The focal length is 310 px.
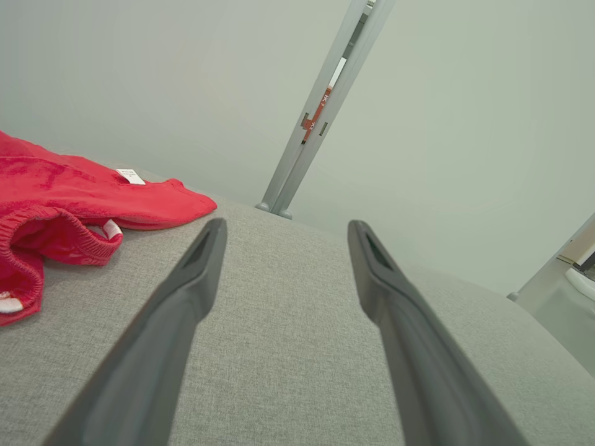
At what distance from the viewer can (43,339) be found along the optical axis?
194mm

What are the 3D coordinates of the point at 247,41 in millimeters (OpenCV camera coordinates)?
(-106, -391, 623)

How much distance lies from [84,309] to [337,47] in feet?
2.234

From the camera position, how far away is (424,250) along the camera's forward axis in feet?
3.281

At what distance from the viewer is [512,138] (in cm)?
83.5

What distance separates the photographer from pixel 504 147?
84.5cm

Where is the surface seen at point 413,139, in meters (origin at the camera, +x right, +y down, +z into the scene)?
(0.301, -0.219, 0.795)

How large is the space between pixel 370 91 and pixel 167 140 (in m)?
0.503

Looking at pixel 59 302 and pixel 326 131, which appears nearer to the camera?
pixel 59 302

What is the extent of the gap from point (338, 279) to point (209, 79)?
0.527 metres

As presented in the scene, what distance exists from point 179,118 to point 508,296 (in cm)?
126.1

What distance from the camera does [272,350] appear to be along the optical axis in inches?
10.75

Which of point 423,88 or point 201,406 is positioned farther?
point 423,88

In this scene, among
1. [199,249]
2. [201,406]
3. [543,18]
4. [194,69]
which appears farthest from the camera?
[543,18]

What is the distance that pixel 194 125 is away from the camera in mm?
697

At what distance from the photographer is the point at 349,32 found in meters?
0.646

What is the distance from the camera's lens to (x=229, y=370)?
240 millimetres

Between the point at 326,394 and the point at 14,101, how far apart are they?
856mm

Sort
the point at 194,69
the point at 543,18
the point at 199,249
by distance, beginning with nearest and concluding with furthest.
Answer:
the point at 199,249, the point at 194,69, the point at 543,18

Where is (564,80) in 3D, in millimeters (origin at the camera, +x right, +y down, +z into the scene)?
(682, -365, 770)

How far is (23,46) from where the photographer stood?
558mm

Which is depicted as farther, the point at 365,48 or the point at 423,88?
the point at 423,88

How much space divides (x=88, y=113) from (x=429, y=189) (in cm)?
90.0
